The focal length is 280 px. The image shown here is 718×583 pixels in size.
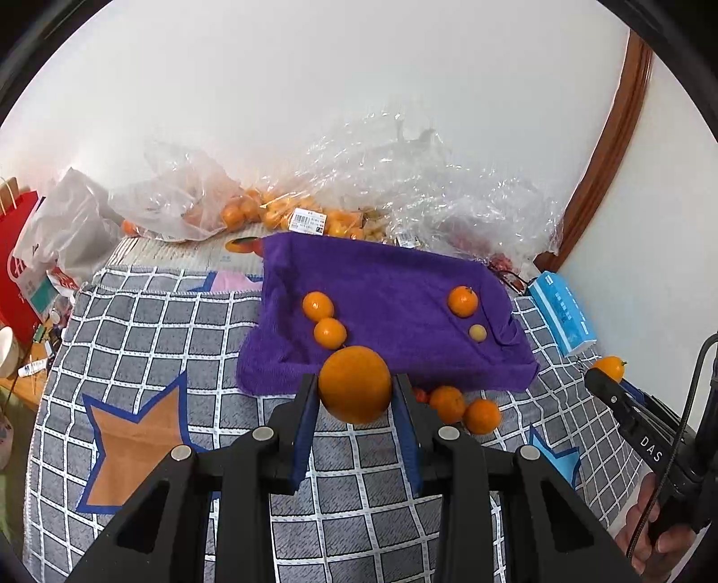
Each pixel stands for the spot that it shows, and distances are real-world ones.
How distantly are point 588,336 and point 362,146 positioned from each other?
0.483 metres

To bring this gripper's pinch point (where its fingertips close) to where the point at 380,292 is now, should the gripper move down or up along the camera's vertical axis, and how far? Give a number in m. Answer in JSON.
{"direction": "up", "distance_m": 0.060}

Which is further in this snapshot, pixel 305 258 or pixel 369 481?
pixel 305 258

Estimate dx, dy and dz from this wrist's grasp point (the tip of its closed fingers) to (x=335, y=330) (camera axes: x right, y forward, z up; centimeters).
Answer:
(-1.8, 14.6, 1.5)

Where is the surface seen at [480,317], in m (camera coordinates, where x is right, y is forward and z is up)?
(0.190, 0.386, -0.009)

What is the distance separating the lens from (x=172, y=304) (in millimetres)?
277

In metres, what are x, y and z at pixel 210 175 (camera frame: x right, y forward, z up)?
(-0.184, 0.287, 0.173)

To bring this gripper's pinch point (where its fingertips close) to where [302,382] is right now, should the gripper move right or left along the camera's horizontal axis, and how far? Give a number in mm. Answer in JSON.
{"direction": "left", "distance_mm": 21}

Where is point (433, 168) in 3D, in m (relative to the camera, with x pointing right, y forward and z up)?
(0.124, 0.379, 0.223)

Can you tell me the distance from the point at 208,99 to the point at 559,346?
2.375 feet

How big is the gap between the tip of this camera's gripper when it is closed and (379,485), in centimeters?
14.3

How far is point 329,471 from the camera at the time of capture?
0.209 meters

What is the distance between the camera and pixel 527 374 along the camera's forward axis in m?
0.302

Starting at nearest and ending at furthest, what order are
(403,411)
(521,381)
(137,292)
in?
(403,411), (137,292), (521,381)

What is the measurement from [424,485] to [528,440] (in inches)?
11.90

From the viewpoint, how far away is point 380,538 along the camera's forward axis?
0.170m

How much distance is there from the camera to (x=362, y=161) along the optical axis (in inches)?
15.02

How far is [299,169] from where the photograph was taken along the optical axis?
363 millimetres

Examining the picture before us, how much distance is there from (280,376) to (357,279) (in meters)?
0.190

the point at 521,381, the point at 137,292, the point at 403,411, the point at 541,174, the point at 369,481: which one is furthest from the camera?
the point at 541,174

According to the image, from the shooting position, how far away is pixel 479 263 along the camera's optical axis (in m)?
0.427

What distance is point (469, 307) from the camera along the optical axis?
35.7cm

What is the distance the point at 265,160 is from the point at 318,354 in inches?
13.50

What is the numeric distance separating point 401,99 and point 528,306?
1.383ft

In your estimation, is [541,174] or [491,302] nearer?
[491,302]

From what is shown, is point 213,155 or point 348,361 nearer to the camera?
point 348,361

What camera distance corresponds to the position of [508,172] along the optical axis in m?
0.463
